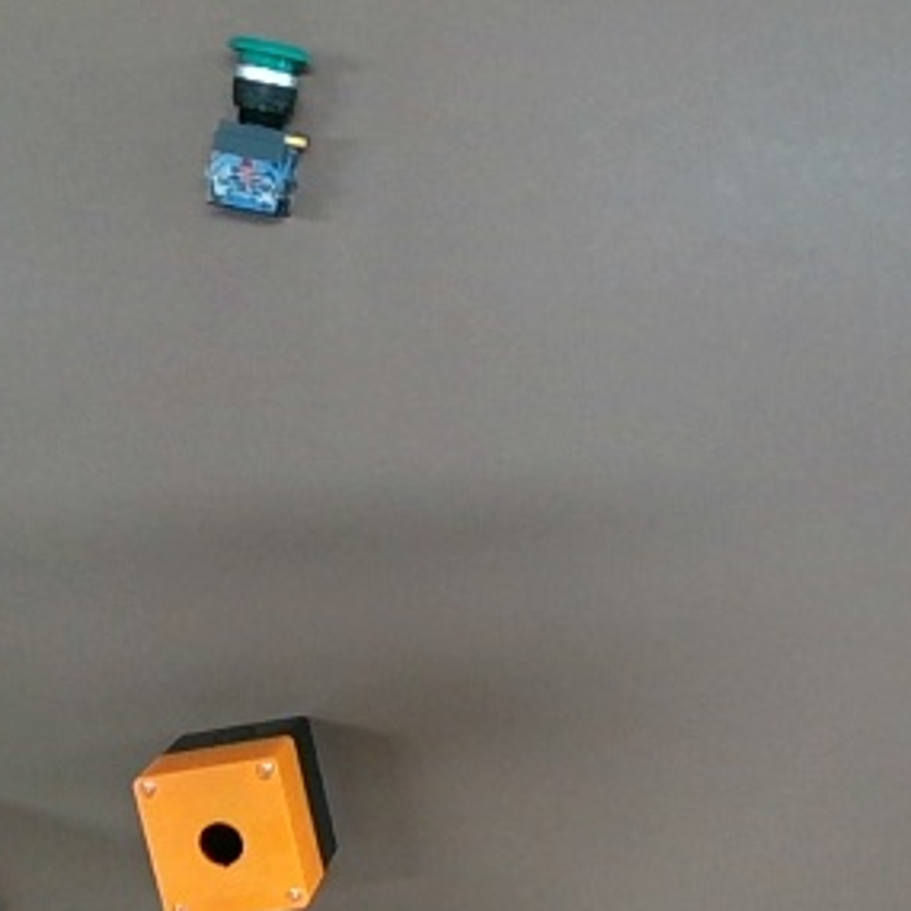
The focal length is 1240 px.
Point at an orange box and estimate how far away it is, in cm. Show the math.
Position in the image: (234, 813)
Edges: (148, 844), (329, 803)
Size in the image = sqrt((329 - 148)^2 + (844 - 803)^2) = 186 px
True size: about 8.9 cm
Depth = focal length * true size / size in the image = 1240 * 8.9 / 186 = 59.3 cm
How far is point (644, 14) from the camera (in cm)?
58.2
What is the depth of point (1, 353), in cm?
62.3
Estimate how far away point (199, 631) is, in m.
0.643
